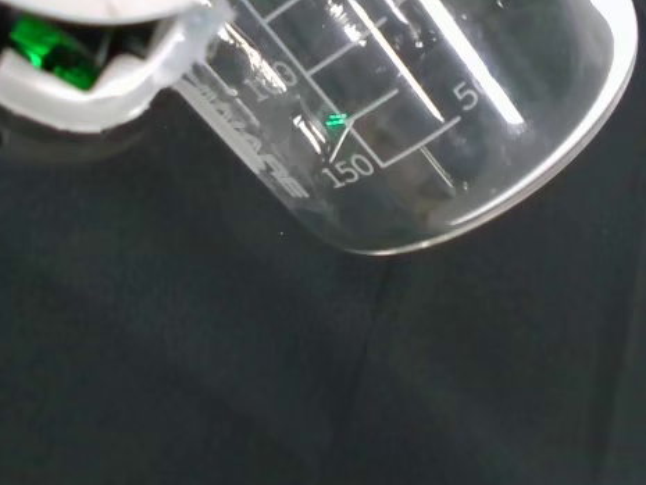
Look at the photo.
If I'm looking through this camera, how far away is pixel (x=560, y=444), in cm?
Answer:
46.8
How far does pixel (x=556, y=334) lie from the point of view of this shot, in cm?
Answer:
47.6
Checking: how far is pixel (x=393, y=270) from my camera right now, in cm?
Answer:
37.9
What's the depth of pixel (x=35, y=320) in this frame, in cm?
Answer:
25.4
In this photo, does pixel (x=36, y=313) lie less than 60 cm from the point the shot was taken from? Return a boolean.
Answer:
true
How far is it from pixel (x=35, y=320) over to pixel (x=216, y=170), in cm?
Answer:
8.9
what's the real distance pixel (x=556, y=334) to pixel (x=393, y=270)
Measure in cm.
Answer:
14.2
